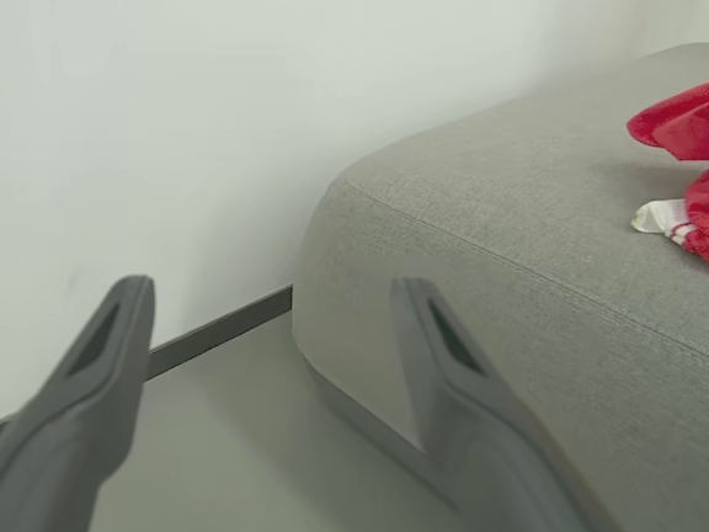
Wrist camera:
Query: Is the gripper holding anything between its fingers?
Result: No, the gripper's fingers are open and empty.
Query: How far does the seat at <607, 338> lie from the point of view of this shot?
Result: 47.5 centimetres
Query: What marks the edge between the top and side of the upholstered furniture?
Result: A stitched seam line
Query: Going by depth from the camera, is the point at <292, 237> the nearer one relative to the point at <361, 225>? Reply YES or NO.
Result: NO
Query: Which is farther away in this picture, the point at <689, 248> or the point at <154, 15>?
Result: the point at <154, 15>
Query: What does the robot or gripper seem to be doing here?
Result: The open gripper seems to be moving near upholstered furniture with red fabric on it, perhaps to pick the fabric up.
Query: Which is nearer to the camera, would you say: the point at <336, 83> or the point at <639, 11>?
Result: the point at <336, 83>
